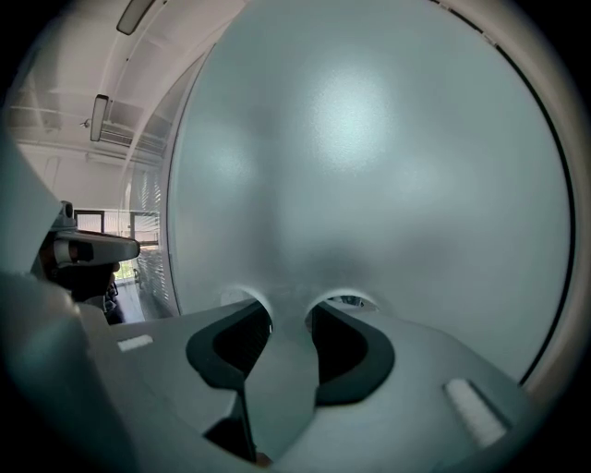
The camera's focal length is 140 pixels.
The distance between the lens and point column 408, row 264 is 16.7 centimeters.
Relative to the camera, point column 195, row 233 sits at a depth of 32.7 centimeters.
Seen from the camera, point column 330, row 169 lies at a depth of 20.8 centimeters.
